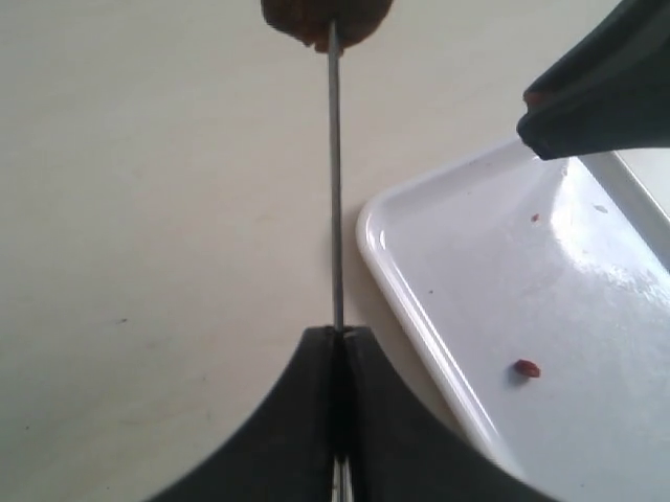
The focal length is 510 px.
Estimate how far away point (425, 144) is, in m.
0.334
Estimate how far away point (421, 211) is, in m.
0.307
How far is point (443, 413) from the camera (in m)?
0.261
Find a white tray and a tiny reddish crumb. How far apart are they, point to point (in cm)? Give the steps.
White tray: pixel (489, 287), depth ≈ 29.5 cm
Tiny reddish crumb: pixel (527, 368), depth ≈ 27.4 cm
Offset across the image ≈ 4.3 cm
Depth offset = 29.5 − 27.4 = 2.1 cm
Straight-line distance = √(offset across the image² + depth offset²) = √(4.3² + 2.1²) = 4.8 cm
